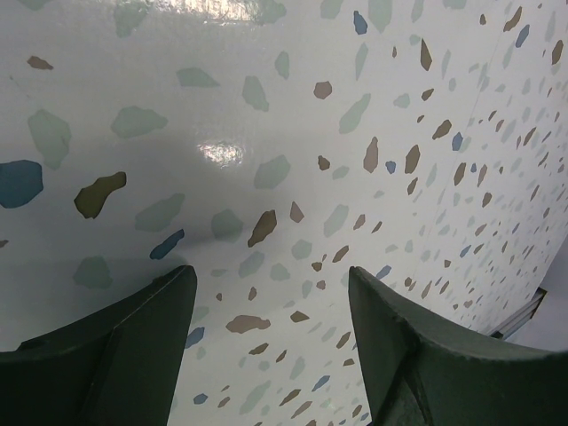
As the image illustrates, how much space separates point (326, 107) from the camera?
15.6 centimetres

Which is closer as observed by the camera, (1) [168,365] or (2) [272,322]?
(1) [168,365]

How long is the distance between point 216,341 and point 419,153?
0.538 ft

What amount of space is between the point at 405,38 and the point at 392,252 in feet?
0.471

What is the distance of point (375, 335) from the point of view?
0.345 ft

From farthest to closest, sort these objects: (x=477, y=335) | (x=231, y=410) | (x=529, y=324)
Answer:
(x=529, y=324) → (x=231, y=410) → (x=477, y=335)

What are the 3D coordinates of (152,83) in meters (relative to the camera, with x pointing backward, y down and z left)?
(-0.110, -0.042, 0.044)

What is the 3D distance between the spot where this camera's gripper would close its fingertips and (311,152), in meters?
0.059

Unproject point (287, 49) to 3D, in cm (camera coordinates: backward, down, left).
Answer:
(-13.2, -6.4, 0.1)

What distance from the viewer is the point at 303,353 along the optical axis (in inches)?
9.45

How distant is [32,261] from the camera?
11.1 cm

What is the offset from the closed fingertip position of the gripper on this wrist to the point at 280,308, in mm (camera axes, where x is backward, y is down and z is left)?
(-53, 29, -3)

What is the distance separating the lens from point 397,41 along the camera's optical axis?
0.165 meters

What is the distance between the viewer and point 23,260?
10.9cm

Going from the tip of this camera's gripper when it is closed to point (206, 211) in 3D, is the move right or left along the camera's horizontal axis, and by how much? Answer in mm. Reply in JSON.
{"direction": "left", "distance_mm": 26}

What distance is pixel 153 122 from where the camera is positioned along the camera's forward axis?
115 millimetres

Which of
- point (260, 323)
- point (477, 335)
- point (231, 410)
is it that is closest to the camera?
point (477, 335)

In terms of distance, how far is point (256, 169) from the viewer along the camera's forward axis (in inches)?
5.84

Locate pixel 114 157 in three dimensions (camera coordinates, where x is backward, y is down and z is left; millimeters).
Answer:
(-112, -19, 57)

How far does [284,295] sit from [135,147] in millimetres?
117

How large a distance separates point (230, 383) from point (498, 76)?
0.874 feet

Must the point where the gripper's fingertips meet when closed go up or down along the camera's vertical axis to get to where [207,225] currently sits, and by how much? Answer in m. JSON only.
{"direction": "up", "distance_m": 0.020}

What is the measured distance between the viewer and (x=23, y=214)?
0.341 ft

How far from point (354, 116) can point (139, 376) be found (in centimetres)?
14.0

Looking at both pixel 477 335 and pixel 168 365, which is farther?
pixel 168 365

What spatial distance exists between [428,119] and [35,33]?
0.192 metres
